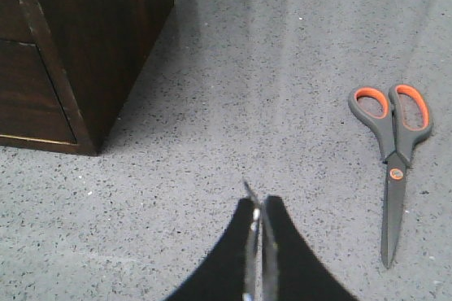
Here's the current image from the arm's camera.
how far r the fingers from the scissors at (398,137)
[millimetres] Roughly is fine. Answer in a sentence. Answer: I'd put it at 275 millimetres.
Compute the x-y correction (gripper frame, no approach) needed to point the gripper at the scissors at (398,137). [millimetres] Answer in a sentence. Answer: The gripper should go 126 millimetres to the right and 74 millimetres down.
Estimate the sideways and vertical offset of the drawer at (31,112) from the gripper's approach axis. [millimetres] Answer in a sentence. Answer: The in-plane displacement from the gripper axis to the drawer at (31,112) amounts to 174 millimetres to the left and 33 millimetres down.
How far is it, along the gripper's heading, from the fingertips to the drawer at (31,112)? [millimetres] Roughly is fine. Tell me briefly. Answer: Roughly 191 millimetres ahead of the tips.
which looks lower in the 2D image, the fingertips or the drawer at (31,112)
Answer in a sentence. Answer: The fingertips are lower in the 2D image.
